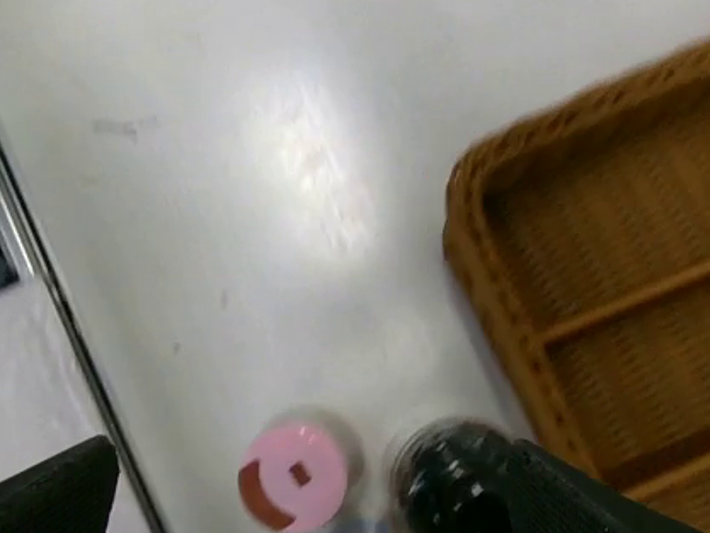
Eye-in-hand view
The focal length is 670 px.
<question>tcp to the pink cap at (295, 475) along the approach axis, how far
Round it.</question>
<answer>6cm forward.</answer>
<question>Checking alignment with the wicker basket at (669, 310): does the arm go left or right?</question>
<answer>I'd say right.</answer>
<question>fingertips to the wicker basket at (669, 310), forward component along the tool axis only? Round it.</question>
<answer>Approx. 18cm.</answer>
